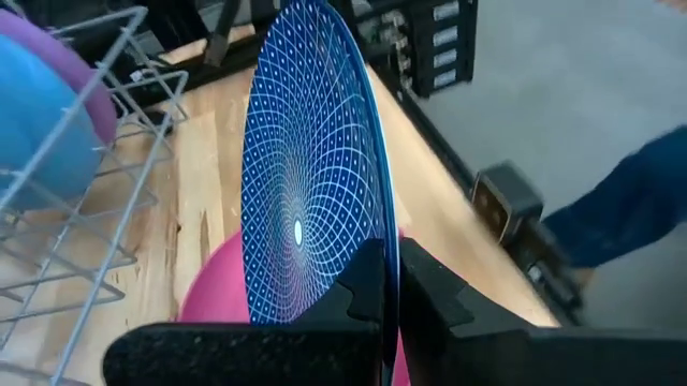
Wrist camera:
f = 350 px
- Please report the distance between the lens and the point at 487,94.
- 125.2 centimeters
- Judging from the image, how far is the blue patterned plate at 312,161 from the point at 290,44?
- 5.6 centimeters
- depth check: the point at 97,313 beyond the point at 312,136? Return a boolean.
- True
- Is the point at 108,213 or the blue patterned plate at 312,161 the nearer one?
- The blue patterned plate at 312,161
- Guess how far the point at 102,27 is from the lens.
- 45.5 centimeters
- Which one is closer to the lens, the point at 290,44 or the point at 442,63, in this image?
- The point at 290,44
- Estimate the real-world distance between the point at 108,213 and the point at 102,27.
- 25.3 centimeters
